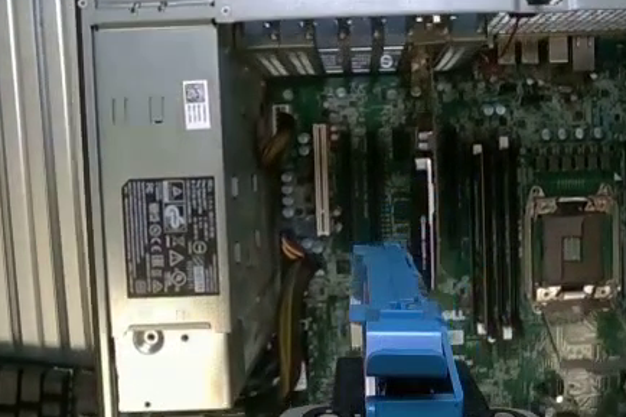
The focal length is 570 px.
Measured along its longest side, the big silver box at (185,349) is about 0.218m.
